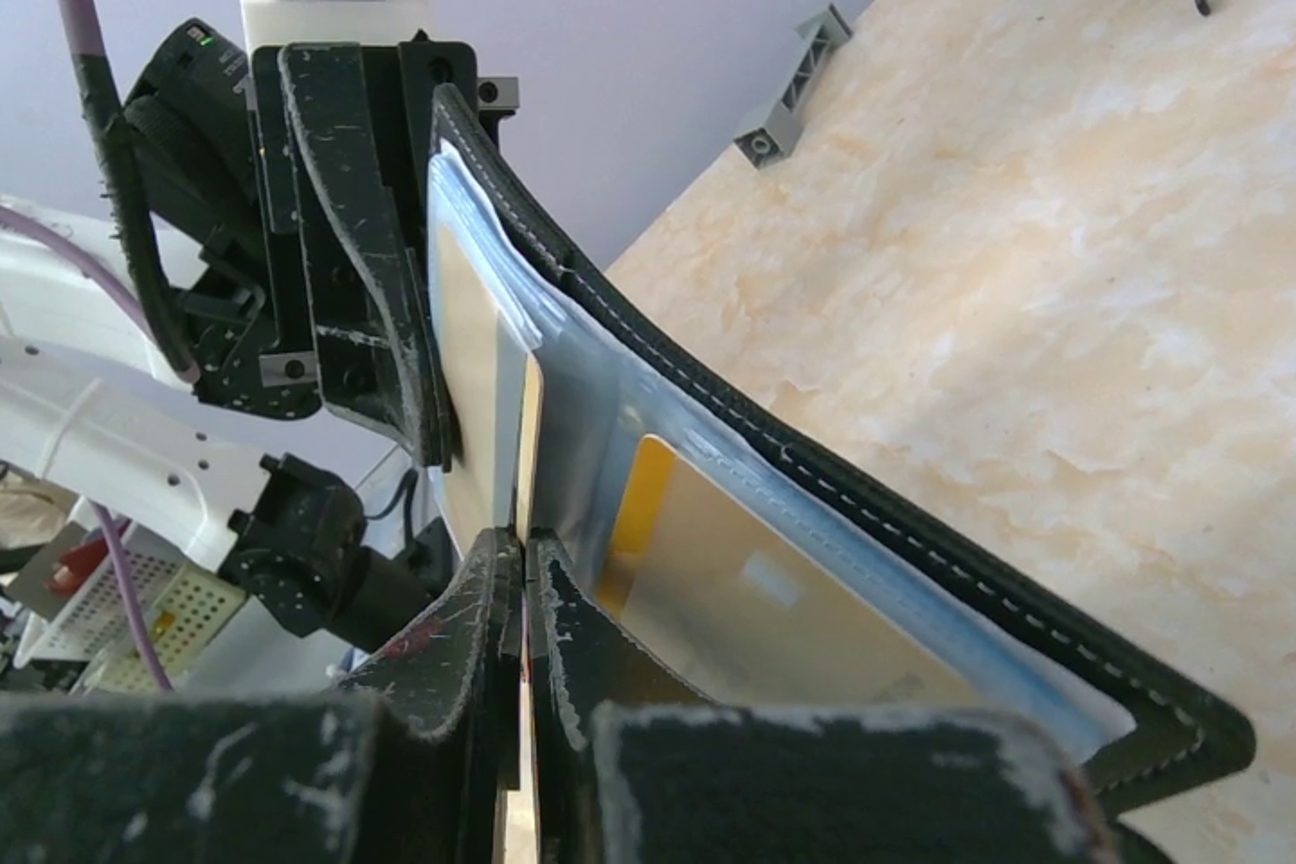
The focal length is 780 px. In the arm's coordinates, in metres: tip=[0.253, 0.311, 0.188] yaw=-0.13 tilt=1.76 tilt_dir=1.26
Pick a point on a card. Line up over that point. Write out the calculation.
Card: pixel (528, 432)
Spot straight below the gripper: below the image
Error right in the image ≈ 0.017 m
Error up in the image ≈ 0.002 m
Image right, in the arm's axes = (cos(yaw), sin(yaw)) = (cos(-0.13), sin(-0.13)) = (0.992, -0.130)
Image up, in the arm's axes = (-sin(yaw), cos(yaw)) = (0.130, 0.992)
Move = error right * image right + error up * image up = 0.017 * (0.992, -0.130) + 0.002 * (0.130, 0.992) = (0.017, 0.000) m
Target = tip + move = (0.253, 0.311) + (0.017, 0.000) = (0.270, 0.311) m
Distance to move = sqrt(0.017^2 + 0.000^2) = 0.017 m
Lined up to begin with (within 0.02 m)? 0.017 < 0.02, so yes
